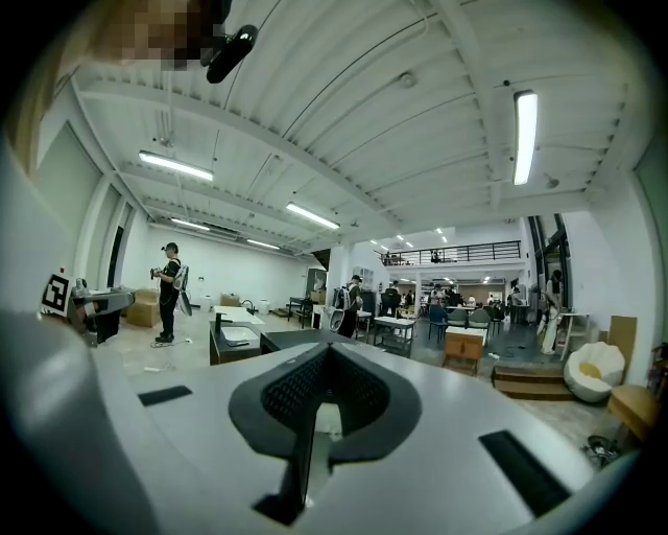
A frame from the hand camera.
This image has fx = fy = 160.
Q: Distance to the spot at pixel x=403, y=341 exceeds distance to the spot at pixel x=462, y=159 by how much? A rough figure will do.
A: approx. 1.5 m
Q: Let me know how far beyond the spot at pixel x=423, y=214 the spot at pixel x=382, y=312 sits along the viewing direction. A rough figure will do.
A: approx. 1.2 m
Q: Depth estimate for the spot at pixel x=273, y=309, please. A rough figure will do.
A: approx. 5.7 m
